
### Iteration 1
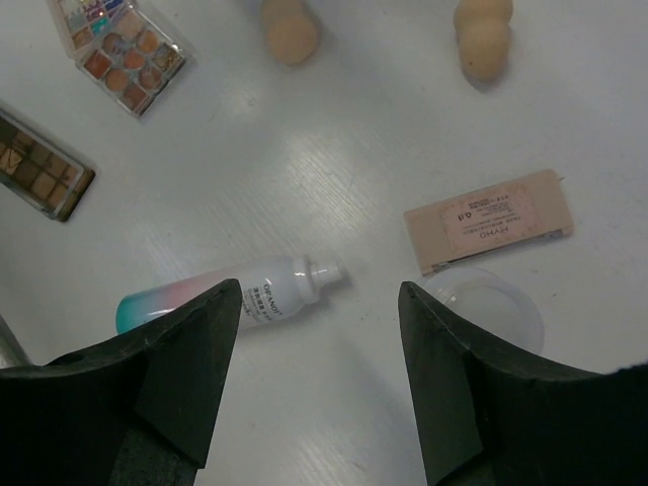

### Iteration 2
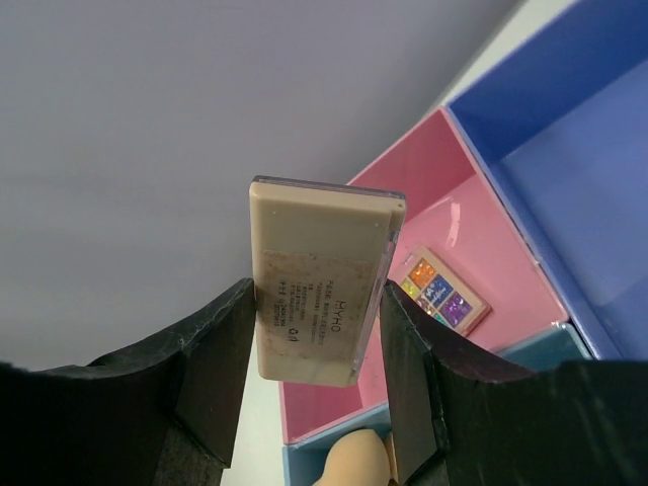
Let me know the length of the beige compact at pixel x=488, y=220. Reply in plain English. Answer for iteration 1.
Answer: I'd guess 4.2 inches.
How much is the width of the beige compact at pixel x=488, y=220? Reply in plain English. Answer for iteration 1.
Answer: 1.7 inches wide.
